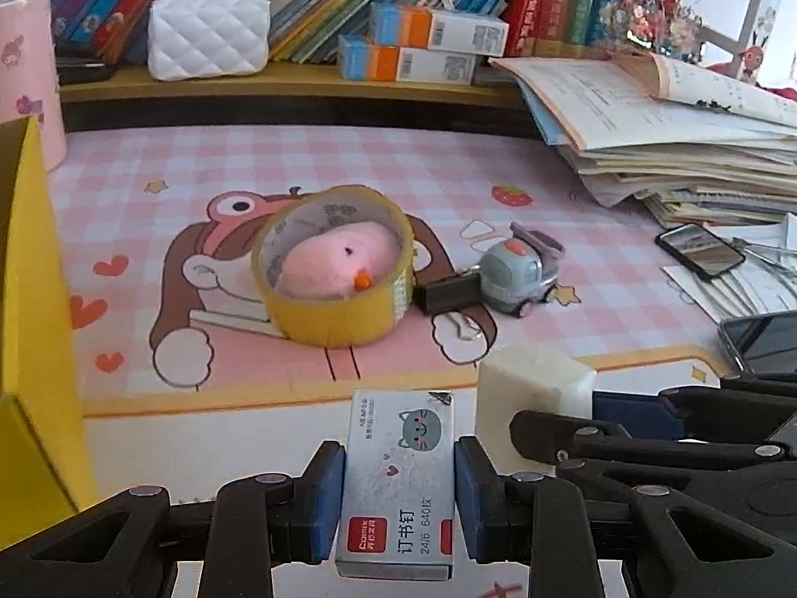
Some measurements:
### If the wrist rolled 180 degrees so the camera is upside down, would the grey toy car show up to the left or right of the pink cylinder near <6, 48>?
left

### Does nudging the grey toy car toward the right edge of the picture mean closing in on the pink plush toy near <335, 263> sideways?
no

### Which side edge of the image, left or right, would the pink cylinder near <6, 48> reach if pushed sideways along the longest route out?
right

